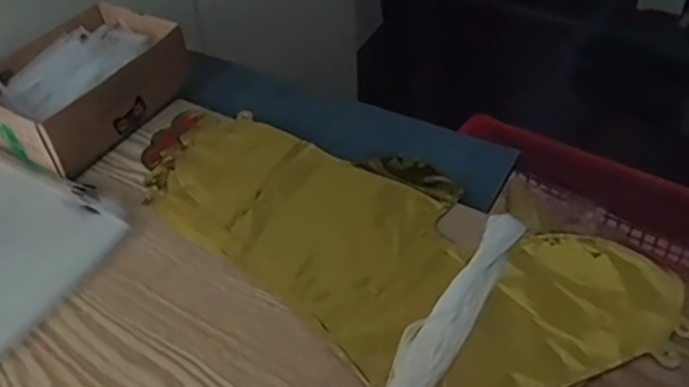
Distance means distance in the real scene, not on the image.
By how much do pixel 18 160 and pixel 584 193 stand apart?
0.832m

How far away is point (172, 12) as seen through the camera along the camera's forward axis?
1012mm

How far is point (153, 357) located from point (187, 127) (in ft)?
0.832

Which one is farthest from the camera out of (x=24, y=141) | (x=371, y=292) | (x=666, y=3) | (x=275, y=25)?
(x=666, y=3)

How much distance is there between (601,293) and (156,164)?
0.387m

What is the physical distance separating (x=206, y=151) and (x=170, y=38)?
134 mm

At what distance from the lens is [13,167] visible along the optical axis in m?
0.601

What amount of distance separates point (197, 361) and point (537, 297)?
0.245 m

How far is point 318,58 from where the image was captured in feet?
5.034

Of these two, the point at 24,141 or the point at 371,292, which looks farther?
the point at 24,141

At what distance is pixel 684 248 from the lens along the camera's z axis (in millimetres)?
1044

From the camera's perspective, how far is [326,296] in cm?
49.4

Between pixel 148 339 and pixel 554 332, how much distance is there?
28.4 cm

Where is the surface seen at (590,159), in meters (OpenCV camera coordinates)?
(0.351, -0.050, 0.995)

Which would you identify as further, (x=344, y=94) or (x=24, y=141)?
(x=344, y=94)

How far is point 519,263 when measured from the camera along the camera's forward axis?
517mm

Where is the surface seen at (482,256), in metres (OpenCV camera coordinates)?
(0.102, 0.047, 0.517)

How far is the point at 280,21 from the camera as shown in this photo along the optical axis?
147.8cm

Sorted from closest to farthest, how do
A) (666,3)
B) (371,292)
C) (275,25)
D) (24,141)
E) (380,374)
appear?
1. (380,374)
2. (371,292)
3. (24,141)
4. (275,25)
5. (666,3)

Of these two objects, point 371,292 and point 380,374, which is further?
point 371,292

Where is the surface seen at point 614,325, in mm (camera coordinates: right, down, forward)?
(183, 90, 481)

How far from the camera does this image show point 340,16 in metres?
1.470

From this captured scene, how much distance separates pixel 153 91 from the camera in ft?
2.161
